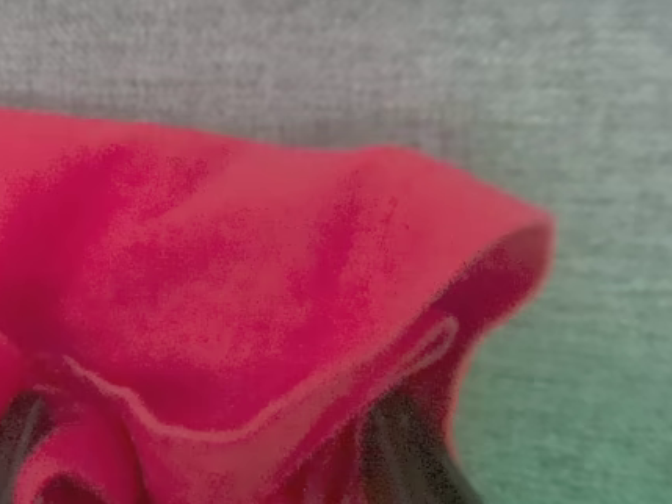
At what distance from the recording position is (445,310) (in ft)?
0.309

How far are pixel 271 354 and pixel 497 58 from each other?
0.144 feet

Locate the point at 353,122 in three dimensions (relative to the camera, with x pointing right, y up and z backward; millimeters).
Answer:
(2, 16, -98)

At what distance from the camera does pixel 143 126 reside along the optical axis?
9.8cm

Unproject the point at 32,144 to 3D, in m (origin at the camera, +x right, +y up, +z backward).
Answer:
(-0.040, 0.014, -0.097)

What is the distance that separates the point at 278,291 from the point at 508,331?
0.028m

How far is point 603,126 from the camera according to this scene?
0.317 feet

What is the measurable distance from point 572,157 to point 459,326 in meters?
0.023

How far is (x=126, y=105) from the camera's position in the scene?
0.330 feet

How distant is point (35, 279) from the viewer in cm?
10.1

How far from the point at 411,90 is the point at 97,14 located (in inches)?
1.65

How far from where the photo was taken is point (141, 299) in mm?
99

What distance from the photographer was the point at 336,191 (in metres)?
0.092

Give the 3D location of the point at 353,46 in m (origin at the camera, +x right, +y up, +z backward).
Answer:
(0.002, 0.025, -0.098)

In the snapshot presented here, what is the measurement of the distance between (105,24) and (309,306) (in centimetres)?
4.6

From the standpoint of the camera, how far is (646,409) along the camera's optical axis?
0.099 metres

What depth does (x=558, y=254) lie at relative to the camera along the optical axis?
0.323ft

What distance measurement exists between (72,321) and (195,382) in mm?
19
